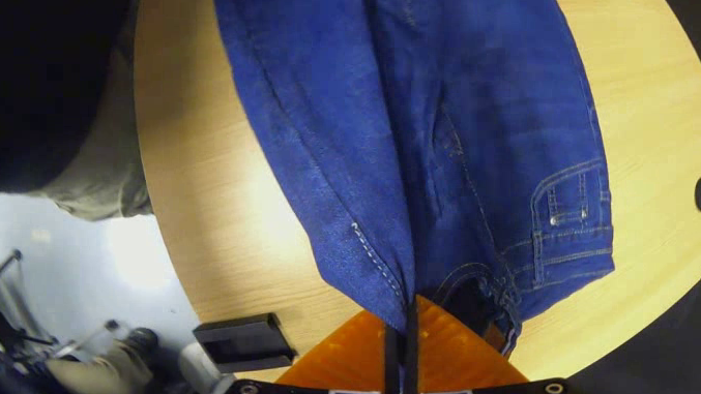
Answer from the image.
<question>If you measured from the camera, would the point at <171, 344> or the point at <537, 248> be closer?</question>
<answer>The point at <537, 248>.</answer>
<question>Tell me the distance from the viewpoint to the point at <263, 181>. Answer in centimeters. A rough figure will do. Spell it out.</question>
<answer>Twenty-five centimetres.</answer>
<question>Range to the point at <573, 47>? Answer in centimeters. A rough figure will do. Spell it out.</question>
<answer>Twenty-three centimetres.</answer>
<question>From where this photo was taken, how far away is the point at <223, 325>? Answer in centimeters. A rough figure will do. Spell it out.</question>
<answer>Twenty-four centimetres.</answer>
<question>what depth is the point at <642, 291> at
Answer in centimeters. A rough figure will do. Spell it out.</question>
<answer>Twenty-five centimetres.</answer>
